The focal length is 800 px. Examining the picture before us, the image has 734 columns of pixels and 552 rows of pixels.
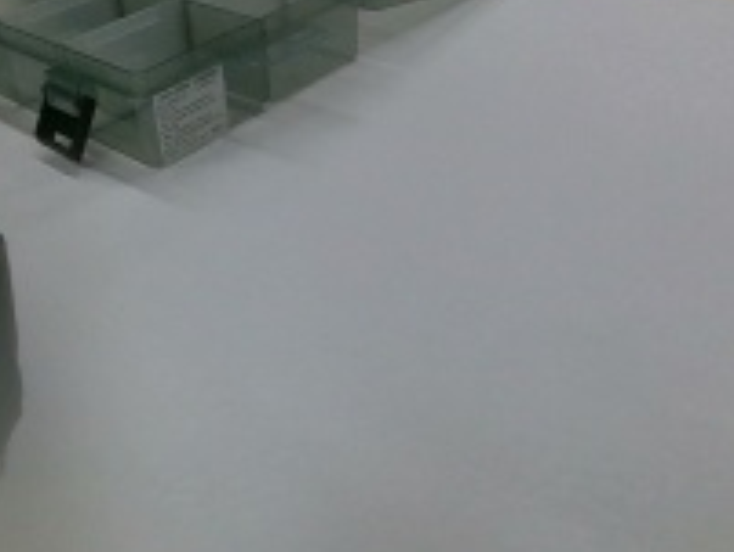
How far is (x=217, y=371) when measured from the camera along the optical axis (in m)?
0.21

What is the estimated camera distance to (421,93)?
1.096ft

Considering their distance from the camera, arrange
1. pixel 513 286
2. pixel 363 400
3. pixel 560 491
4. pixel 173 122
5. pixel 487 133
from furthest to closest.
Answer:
pixel 487 133 > pixel 173 122 > pixel 513 286 > pixel 363 400 > pixel 560 491

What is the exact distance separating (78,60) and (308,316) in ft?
0.45

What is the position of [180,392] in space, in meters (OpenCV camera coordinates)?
(-0.049, 0.030, 0.206)

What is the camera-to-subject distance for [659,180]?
278mm

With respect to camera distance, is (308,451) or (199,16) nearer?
(308,451)

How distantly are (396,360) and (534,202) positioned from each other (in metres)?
0.09

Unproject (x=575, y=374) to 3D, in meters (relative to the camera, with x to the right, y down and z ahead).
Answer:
(0.053, 0.025, 0.210)

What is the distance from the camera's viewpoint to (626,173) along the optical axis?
0.28 meters

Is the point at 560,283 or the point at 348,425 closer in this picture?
the point at 348,425

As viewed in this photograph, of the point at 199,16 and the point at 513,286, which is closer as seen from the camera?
the point at 513,286

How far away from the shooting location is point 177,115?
28.5 cm

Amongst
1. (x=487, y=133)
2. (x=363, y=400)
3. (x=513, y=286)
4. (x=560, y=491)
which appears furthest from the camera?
(x=487, y=133)

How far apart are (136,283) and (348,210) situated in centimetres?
7.4

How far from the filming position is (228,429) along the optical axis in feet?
0.65

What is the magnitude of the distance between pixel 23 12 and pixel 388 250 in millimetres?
199

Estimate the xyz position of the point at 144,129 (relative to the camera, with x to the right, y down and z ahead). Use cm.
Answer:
(-8.1, -5.3, 28.2)

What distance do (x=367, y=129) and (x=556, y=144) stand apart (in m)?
0.07

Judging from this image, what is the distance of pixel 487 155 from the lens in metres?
0.29

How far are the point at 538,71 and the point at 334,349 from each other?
0.627 feet

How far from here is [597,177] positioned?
282 millimetres

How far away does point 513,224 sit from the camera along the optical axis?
26.1 centimetres
